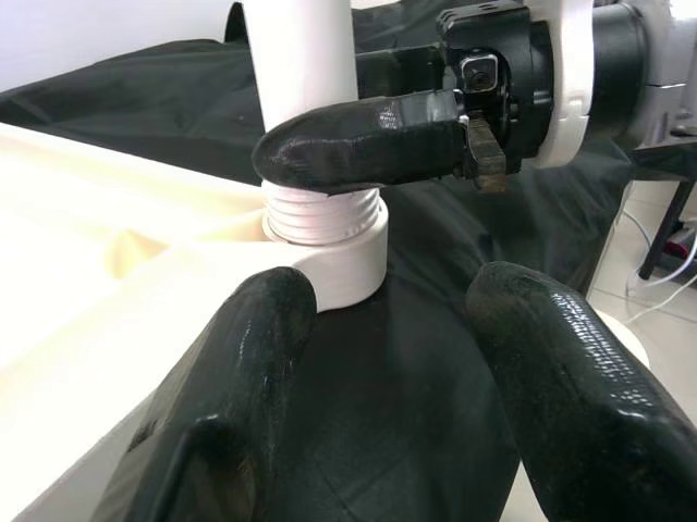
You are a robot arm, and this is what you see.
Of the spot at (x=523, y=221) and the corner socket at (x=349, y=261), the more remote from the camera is the spot at (x=523, y=221).
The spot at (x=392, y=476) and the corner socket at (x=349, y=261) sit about 8.0 centimeters from each other.
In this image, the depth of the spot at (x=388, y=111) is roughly 13.5 centimeters.
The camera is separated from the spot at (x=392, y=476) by 13.3 centimeters.
